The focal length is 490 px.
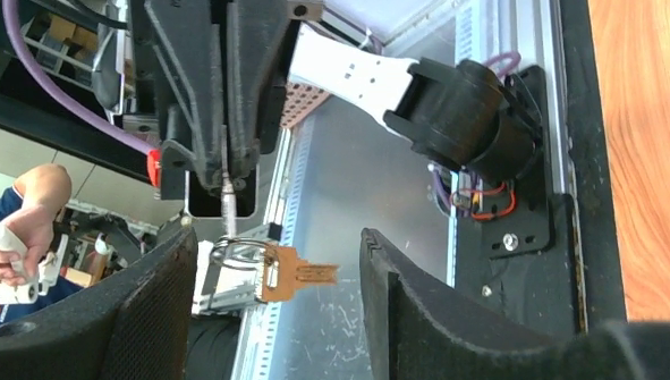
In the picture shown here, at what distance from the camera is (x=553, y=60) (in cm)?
50.8

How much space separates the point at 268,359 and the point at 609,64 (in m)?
0.58

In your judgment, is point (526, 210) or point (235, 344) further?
point (235, 344)

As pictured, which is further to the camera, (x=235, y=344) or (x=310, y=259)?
(x=235, y=344)

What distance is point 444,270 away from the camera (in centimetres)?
52.1

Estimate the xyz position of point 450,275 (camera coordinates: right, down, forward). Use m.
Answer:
(0.117, 0.087, 0.511)

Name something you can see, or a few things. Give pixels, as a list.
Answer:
- key [283, 269]

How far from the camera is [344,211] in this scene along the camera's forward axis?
71.7 centimetres

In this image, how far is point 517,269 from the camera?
452mm

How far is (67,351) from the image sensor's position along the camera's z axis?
0.06 meters

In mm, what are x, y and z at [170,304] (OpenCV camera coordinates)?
(-39, 27, 114)

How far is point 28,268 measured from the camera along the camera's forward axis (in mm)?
847

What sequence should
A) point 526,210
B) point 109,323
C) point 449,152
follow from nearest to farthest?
point 109,323, point 449,152, point 526,210

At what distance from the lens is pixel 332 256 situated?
0.70m

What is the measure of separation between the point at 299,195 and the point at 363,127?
17.8cm

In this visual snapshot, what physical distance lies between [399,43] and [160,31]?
0.65m

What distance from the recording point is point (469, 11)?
64.9 cm

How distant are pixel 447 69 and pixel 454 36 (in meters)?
0.28
